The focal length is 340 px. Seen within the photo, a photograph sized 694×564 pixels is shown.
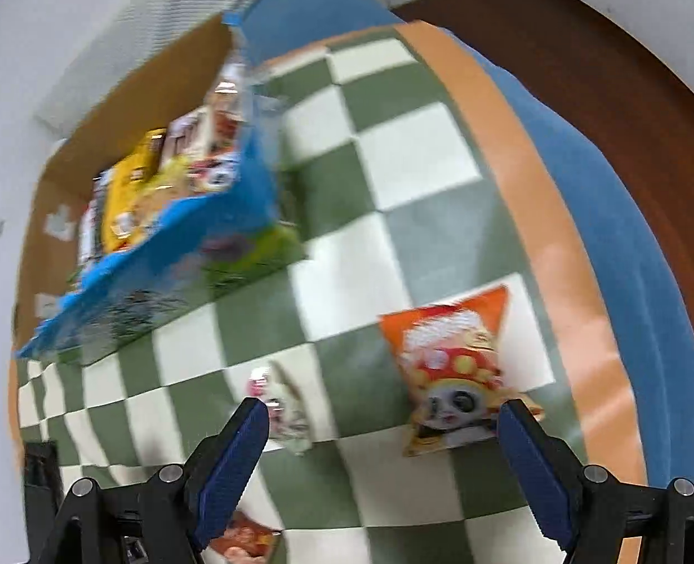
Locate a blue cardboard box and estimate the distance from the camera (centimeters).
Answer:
[162, 244], 17.2 centimeters

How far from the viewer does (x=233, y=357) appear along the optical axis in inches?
10.67

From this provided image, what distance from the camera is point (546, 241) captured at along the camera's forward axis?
0.668 ft

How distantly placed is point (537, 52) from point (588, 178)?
145.9 cm

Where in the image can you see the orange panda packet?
[454, 372]

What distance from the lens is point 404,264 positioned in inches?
9.42

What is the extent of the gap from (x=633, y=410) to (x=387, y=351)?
182mm

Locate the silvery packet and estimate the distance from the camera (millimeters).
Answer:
(287, 405), 247 millimeters

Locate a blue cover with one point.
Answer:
(640, 244)

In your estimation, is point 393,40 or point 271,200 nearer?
point 271,200

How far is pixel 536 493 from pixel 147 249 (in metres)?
0.21

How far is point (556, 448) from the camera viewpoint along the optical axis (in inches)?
2.91

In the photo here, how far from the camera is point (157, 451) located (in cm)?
28.4

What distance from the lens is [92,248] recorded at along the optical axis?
0.32m

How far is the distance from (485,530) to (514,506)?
0.03 metres

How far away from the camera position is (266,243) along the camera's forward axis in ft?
0.72

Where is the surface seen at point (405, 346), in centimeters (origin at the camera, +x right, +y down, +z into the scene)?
(3.9, 4.3, 22.4)

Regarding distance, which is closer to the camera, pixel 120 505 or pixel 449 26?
pixel 120 505

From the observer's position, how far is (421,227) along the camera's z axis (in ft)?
0.78

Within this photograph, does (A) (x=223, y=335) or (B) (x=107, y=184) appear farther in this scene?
(B) (x=107, y=184)

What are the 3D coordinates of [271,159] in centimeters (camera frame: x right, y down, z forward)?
(-5.2, -8.2, 21.7)

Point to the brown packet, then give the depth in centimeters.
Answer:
(245, 542), 23.3 centimeters
